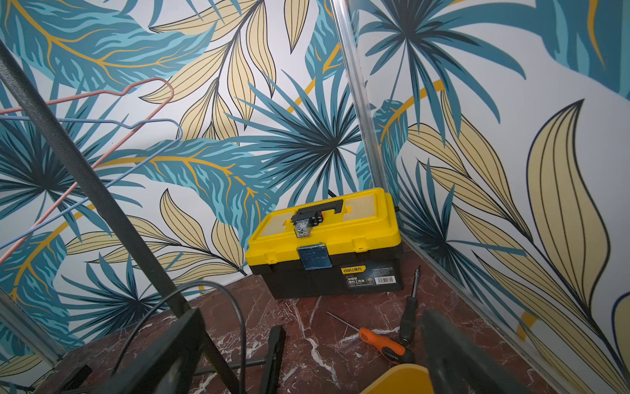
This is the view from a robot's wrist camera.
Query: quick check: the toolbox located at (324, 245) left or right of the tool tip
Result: right
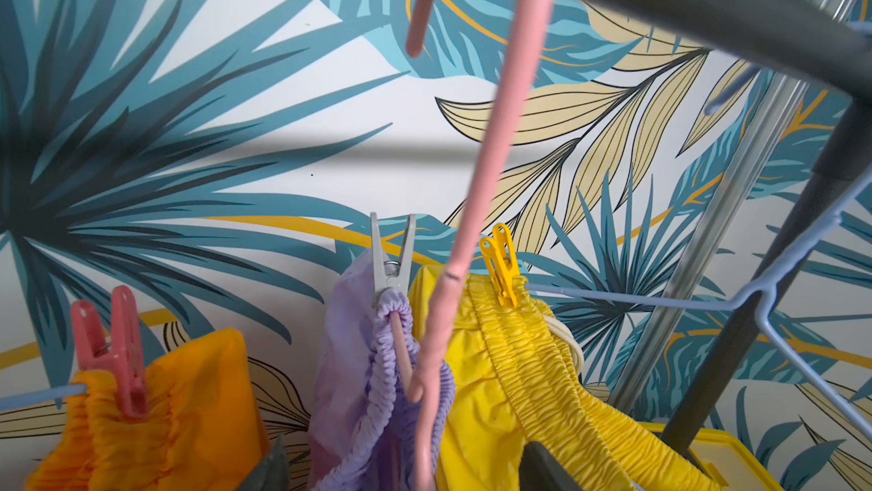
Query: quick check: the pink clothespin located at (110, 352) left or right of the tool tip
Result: left
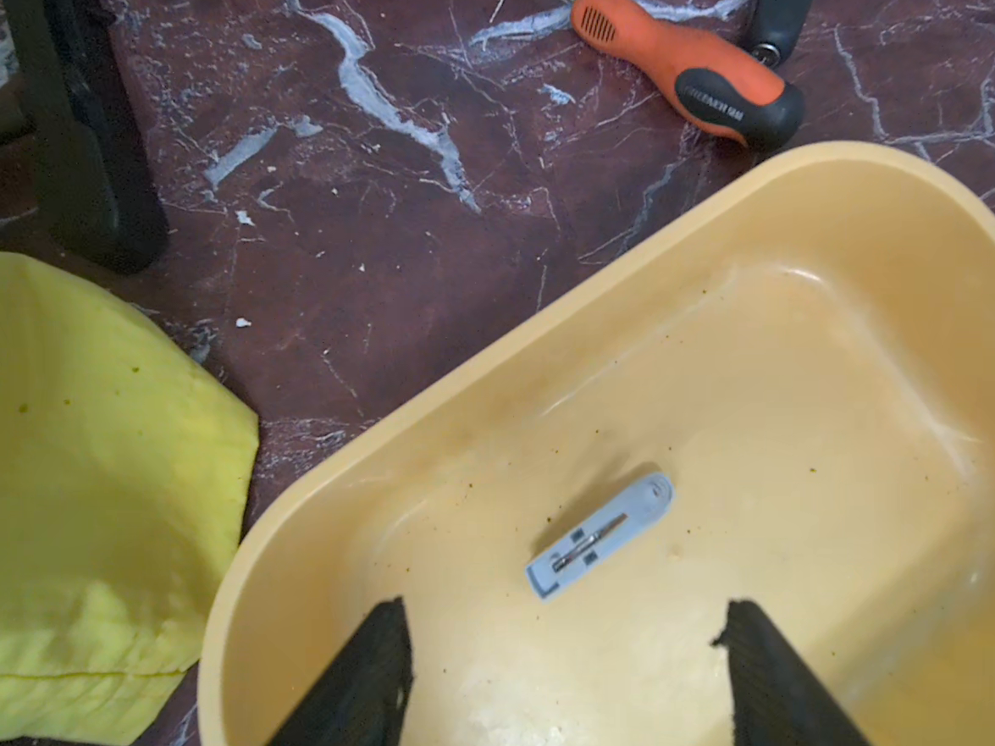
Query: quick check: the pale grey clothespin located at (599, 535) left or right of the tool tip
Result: right
